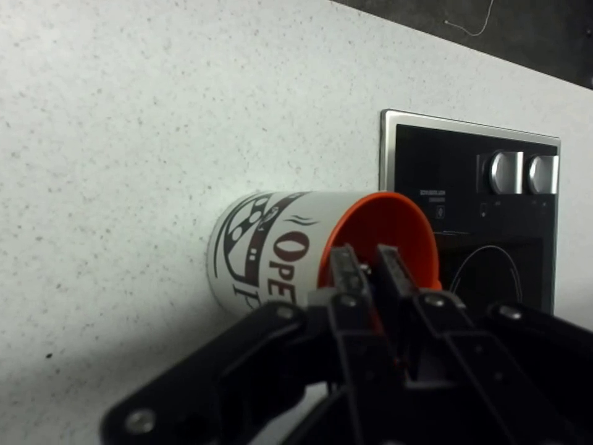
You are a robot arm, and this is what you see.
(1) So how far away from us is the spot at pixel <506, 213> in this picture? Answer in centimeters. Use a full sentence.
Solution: The range from the camera to the spot at pixel <506, 213> is 45.7 centimeters.
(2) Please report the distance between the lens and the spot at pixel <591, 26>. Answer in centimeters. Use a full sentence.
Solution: The z-distance from the camera to the spot at pixel <591, 26> is 276.7 centimeters.
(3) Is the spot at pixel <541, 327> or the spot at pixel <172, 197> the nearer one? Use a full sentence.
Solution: Looking at the spot at pixel <541, 327> and the spot at pixel <172, 197>, the camera sits closer to the spot at pixel <541, 327>.
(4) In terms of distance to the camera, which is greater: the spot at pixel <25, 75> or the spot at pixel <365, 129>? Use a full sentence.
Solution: As for the spot at pixel <25, 75> and the spot at pixel <365, 129>, the farther away is the spot at pixel <365, 129>.
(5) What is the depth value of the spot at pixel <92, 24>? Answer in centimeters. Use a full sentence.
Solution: In this image, the depth of the spot at pixel <92, 24> is roughly 21.0 centimeters.
